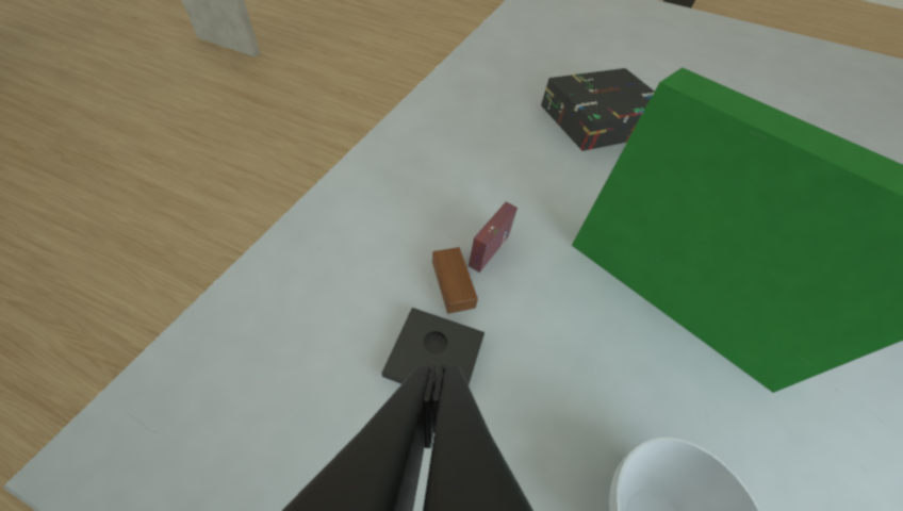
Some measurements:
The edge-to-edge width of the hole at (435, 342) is 19 mm.
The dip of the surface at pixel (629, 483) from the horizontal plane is 46 degrees.
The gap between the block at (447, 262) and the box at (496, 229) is 6 mm.
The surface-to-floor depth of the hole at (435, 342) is 6 mm.
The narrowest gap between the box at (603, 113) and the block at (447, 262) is 243 mm.
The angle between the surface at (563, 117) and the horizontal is 90 degrees.
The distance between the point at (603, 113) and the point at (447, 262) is 293 mm.
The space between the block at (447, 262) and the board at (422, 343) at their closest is 9 mm.
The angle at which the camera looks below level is 53 degrees.
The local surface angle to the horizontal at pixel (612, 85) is 0 degrees.
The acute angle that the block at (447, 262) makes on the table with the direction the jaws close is 75 degrees.
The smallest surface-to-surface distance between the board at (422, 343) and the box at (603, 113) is 299 mm.
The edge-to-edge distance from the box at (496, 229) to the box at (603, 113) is 187 mm.
